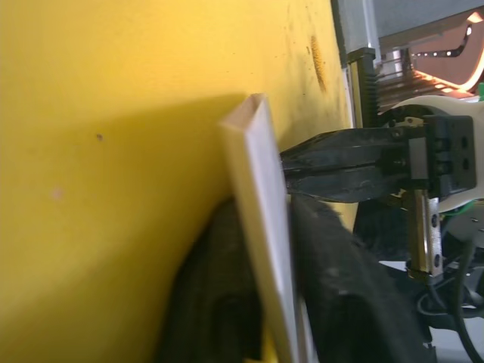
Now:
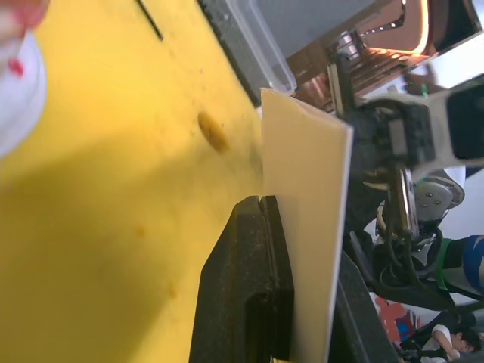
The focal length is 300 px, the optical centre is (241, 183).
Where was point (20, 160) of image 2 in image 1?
out of view
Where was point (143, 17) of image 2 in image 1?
out of view
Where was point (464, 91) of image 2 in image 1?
out of view
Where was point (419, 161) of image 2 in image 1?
moved
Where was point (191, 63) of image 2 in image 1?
out of view
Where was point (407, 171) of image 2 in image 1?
moved
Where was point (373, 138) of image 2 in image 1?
moved
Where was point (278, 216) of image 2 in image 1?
on the gripper
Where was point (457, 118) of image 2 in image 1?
out of view
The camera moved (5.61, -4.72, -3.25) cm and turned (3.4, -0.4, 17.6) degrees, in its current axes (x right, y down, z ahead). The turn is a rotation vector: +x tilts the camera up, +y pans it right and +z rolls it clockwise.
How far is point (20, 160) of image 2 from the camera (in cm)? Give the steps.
In image 1: out of view, so can't triangulate
Depth ≈ 11.7 cm
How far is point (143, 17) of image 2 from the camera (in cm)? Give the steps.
In image 1: out of view, so can't triangulate
Depth ≈ 24.2 cm
